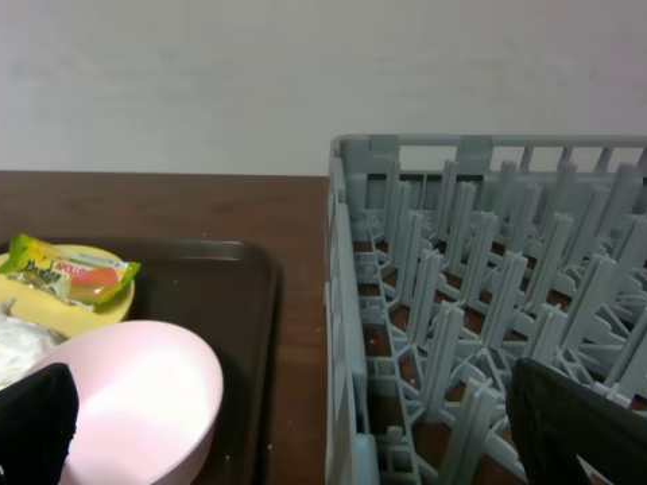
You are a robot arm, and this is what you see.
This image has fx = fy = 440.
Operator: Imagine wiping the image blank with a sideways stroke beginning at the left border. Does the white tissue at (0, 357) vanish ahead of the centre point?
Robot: Yes.
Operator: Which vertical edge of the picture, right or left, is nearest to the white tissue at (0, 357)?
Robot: Left.
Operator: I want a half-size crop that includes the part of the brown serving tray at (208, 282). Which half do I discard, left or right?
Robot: Right.
